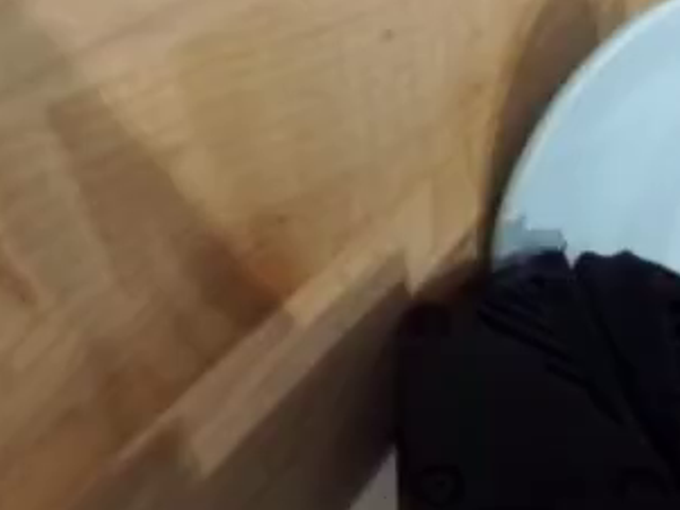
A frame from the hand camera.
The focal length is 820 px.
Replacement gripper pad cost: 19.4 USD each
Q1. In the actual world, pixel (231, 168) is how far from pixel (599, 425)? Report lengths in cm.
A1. 7.4

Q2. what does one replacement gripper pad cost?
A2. 19.4 USD

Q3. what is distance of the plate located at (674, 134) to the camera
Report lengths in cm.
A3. 19.6

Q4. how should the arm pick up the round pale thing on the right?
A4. Grip it gently by the rim

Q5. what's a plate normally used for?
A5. Serving or holding food

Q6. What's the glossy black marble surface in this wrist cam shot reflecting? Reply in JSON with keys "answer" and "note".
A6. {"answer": null, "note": "There's no black marble surface; the surface in view is light brown wood."}

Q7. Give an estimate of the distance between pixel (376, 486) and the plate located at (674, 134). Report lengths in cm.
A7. 11.0

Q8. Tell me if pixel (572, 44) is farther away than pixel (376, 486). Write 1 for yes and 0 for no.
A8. 1

